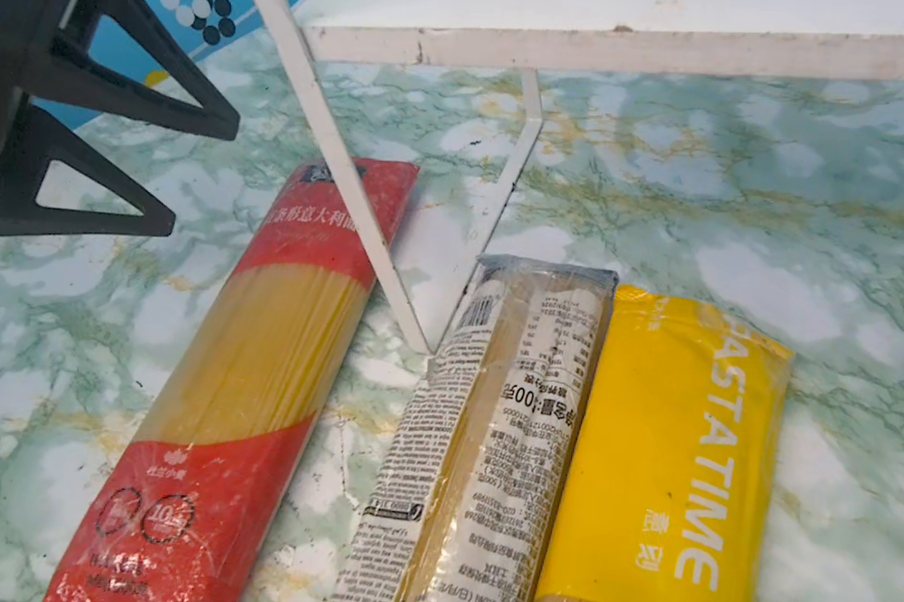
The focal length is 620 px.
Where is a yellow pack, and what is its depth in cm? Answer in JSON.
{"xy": [663, 494], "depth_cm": 23.5}
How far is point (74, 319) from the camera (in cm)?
39.2
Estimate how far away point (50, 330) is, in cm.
38.9
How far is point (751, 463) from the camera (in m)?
0.249
